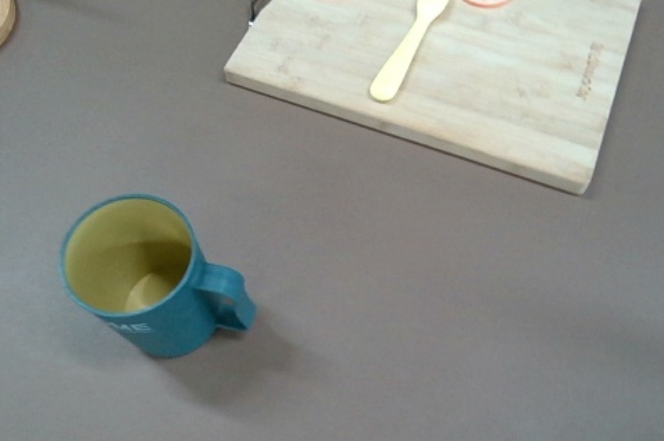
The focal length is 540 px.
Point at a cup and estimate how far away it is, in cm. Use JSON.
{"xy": [135, 269], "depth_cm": 38.8}
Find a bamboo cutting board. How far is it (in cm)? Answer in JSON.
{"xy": [509, 89], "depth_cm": 46.5}
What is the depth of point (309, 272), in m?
0.419
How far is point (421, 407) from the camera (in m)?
0.378
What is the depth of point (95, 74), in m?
0.500
